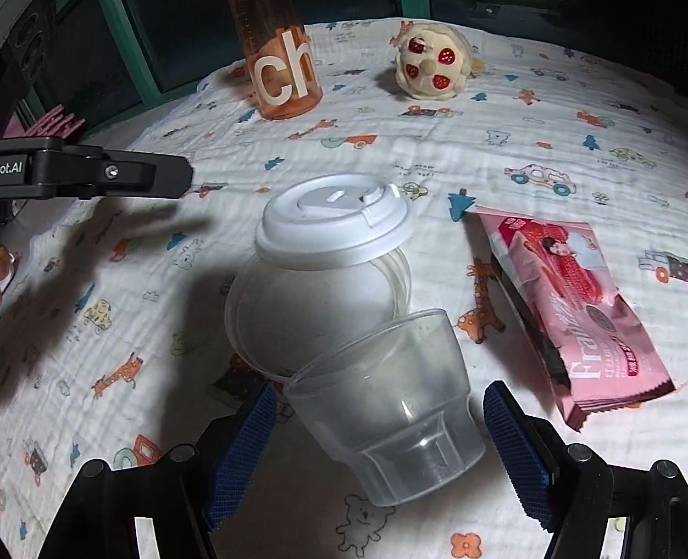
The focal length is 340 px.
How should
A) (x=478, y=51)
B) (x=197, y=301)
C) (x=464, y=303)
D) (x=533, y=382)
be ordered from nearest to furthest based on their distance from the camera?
(x=533, y=382)
(x=464, y=303)
(x=197, y=301)
(x=478, y=51)

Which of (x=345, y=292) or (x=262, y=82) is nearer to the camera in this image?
(x=345, y=292)

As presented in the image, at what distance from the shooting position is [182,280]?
0.216 metres

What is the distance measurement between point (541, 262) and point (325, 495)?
13.7 centimetres

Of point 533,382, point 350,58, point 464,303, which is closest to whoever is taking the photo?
point 533,382

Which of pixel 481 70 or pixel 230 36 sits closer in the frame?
pixel 481 70

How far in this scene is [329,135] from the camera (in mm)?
294

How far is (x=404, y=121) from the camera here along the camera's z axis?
0.286m

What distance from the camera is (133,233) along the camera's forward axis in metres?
0.279

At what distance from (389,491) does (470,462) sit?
26mm

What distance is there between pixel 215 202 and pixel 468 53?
0.280 meters

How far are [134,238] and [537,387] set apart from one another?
1.075 feet

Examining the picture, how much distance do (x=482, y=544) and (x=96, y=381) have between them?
24.2cm

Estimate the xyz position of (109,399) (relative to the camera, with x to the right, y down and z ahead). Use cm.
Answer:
(-15.2, 7.2, 16.8)

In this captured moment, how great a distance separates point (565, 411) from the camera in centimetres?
10.3

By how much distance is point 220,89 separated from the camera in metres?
0.503

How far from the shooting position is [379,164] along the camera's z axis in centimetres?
24.5

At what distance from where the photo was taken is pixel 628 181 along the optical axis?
188 millimetres

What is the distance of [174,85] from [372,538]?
0.855m

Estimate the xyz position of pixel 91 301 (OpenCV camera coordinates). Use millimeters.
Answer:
(-222, 15, 234)

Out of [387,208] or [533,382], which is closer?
[533,382]

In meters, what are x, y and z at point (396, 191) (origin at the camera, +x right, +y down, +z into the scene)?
(0.028, -0.049, 0.182)

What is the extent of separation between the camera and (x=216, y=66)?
56.5cm
